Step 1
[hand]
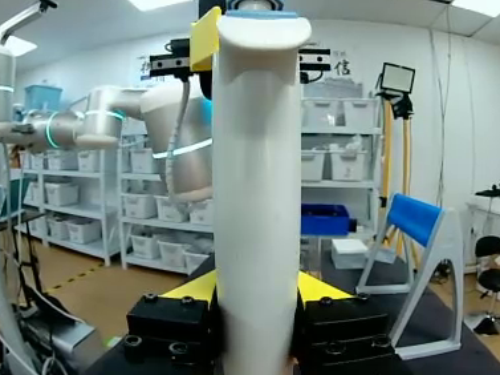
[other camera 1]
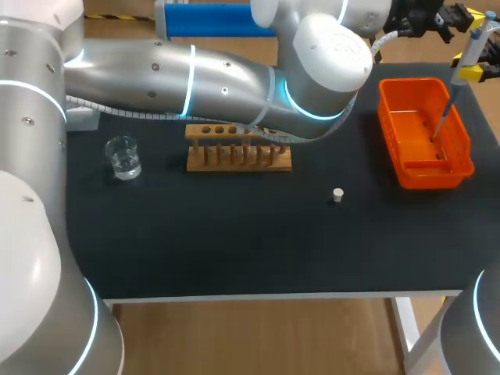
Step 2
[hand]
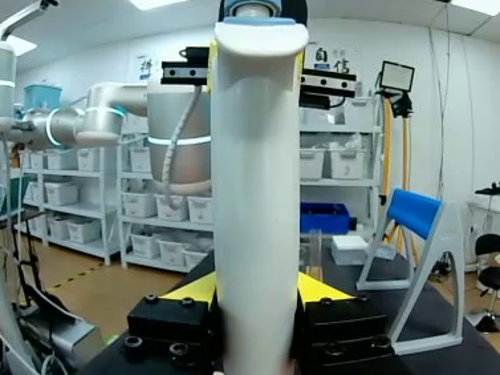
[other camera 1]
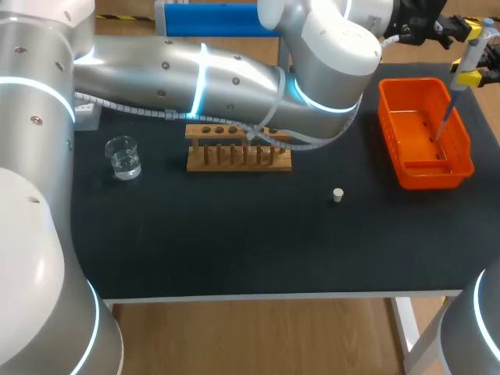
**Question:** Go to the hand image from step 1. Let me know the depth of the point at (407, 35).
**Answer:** That's 233 cm.

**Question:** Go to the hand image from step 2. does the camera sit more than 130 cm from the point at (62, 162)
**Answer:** Yes.

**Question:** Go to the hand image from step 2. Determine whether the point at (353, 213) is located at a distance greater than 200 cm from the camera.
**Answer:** Yes.

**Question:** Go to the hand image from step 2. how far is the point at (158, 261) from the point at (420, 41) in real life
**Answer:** Straight line: 354 cm.

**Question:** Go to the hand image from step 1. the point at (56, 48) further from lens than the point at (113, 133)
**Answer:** Yes.

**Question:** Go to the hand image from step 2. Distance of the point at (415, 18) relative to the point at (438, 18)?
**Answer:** Just about 26 cm.

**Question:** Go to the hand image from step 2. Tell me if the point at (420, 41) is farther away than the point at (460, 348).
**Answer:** Yes.

